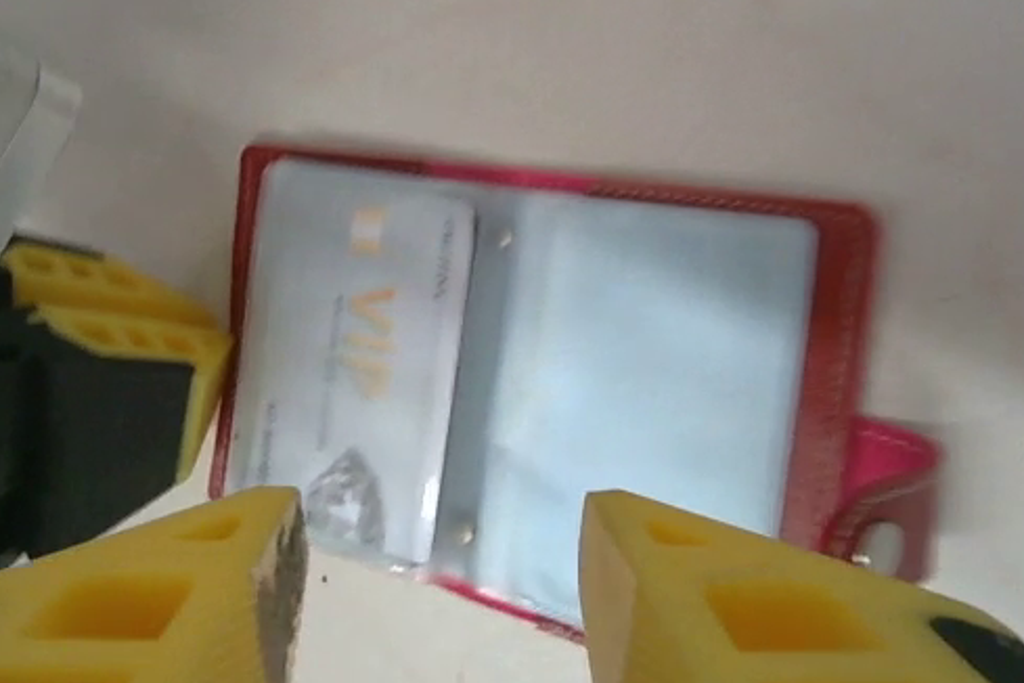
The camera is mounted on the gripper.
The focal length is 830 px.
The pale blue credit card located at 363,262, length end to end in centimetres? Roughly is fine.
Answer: 9
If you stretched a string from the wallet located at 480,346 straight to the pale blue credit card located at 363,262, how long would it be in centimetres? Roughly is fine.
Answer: 4
